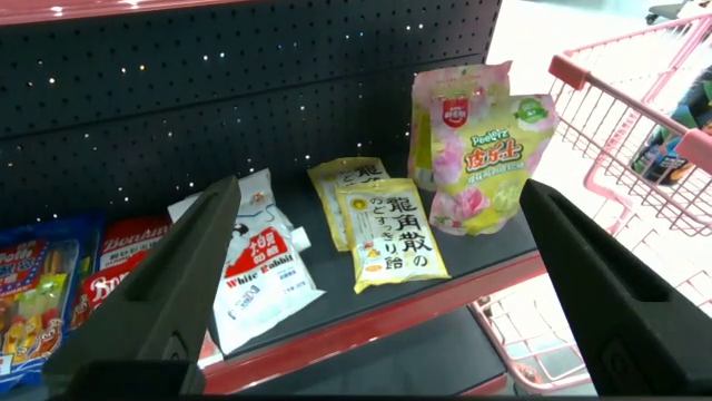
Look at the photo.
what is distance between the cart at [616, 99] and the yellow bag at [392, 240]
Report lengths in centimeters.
The distance is about 33.9 cm.
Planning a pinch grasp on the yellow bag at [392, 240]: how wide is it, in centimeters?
My estimate is 12.2 cm.
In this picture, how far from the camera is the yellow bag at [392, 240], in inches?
Close to 20.5 in.
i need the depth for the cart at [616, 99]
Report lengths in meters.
Looks like 0.460 m.
